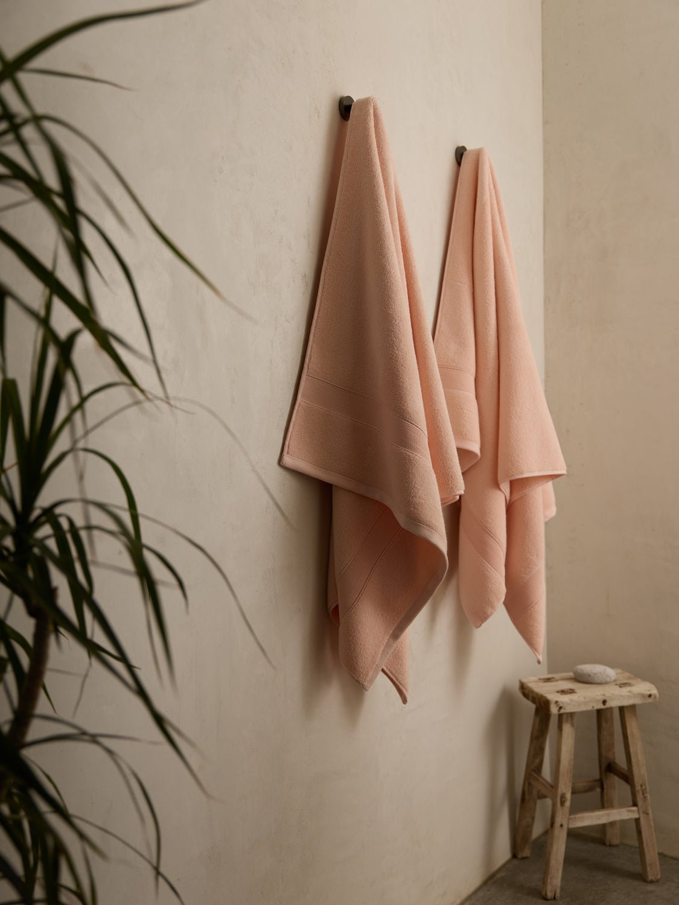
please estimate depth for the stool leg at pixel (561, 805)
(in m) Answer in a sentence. Along the camera's viewing axis, the stool leg at pixel (561, 805) is 2.57 metres out.
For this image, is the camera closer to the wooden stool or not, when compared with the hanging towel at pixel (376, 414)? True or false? False.
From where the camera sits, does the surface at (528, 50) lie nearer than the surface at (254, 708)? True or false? False.
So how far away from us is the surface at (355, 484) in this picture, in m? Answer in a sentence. In camera coordinates, the surface at (355, 484) has a depth of 2.11 metres.
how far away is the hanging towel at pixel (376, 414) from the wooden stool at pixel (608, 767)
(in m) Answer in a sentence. Taking depth into account, the wooden stool at pixel (608, 767) and the hanging towel at pixel (376, 414) are 1.10 metres apart.
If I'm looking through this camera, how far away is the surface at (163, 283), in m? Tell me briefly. The surface at (163, 283) is at a depth of 1.88 metres.
